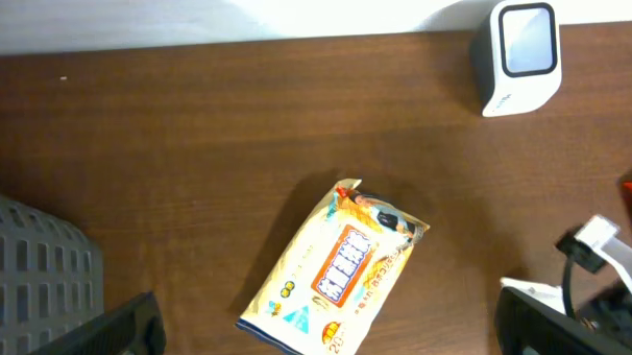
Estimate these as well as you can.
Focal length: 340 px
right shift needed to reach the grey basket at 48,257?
No.

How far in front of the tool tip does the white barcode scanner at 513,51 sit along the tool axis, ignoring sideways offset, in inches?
Approx. 14.4 in.

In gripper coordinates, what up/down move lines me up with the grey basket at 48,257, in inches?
Shift 4.6 in down.

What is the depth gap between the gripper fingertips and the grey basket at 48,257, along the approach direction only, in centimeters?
Still 17.2 cm.

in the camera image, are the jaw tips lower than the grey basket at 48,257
Yes.

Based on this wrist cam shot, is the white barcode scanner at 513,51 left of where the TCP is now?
No.

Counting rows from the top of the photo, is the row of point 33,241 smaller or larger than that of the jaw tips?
The row number is smaller for point 33,241.

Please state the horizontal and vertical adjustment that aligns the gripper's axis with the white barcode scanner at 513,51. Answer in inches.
Go 8.6 in right and 1.7 in up.

